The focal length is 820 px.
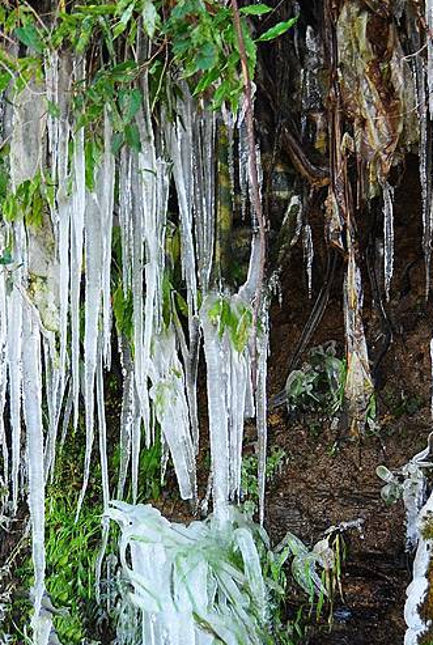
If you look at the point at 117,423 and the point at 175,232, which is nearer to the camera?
the point at 175,232

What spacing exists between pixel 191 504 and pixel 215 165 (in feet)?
4.16

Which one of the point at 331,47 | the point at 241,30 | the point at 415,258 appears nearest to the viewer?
the point at 241,30

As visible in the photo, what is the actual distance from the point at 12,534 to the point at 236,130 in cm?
191

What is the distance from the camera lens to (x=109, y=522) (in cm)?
294

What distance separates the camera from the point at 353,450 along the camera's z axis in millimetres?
2919

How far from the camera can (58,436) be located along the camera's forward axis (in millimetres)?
3369

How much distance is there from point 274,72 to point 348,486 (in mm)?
1412

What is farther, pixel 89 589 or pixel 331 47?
pixel 89 589

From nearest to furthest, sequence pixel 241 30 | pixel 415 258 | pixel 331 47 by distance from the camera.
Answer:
pixel 241 30
pixel 331 47
pixel 415 258

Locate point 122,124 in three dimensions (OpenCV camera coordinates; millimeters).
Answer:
(-255, -535, 2206)

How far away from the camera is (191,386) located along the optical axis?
8.65 feet

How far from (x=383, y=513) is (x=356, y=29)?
1.53 metres

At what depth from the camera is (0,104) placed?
2.46 metres

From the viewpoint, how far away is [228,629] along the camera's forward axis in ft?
7.96

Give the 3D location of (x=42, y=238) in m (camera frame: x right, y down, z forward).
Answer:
(-0.54, -0.26, 2.54)

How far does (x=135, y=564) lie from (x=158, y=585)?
0.36 ft

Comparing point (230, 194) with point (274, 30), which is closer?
point (274, 30)

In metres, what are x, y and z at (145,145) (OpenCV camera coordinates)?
(-0.20, -0.50, 2.31)

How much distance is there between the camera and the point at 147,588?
247cm

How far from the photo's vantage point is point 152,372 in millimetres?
2565

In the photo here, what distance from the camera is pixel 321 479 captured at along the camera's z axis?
2.93 meters

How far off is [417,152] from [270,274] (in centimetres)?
63
